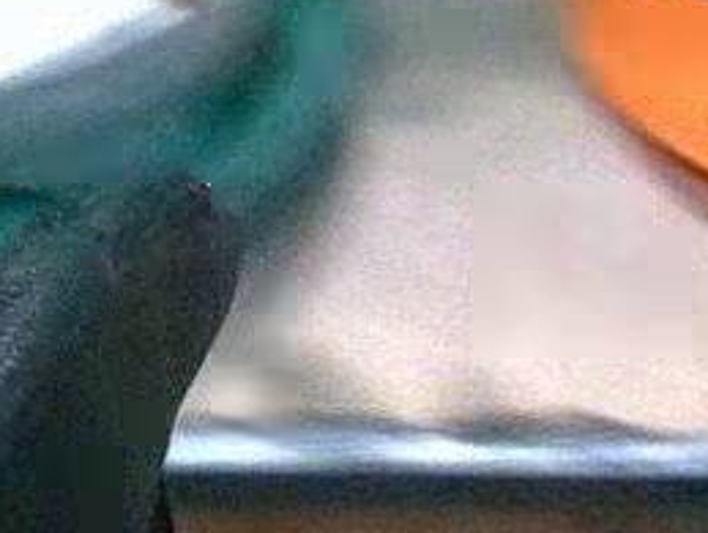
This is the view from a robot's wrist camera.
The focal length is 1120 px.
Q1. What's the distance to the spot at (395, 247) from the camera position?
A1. 29.5 centimeters

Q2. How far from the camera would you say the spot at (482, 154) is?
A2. 31.3 centimeters

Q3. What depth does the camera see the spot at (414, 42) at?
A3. 36.3 centimeters

